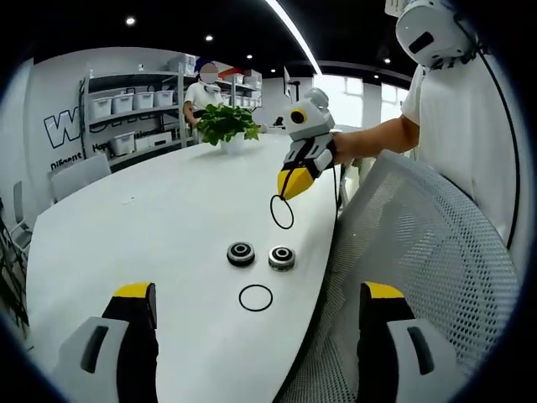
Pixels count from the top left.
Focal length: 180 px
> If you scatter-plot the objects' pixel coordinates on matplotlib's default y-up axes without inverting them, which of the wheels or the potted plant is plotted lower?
the potted plant
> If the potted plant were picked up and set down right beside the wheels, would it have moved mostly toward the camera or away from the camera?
toward the camera
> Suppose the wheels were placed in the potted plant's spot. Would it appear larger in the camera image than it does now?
no
